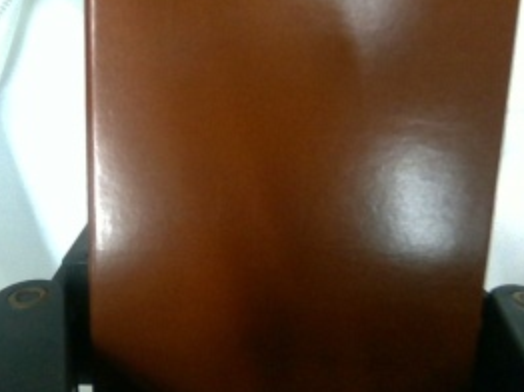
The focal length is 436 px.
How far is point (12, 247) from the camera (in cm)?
16.6
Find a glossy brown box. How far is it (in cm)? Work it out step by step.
Location: (295, 191)
Edge pixels: (91, 202), (492, 202)
Size in the image = 492 - 91 = 401 px
True size ≈ 6.2 cm
Depth = focal length · true size / size in the image = 436 · 6.2 / 401 = 6.7 cm
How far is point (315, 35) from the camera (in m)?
0.063
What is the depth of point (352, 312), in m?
0.070
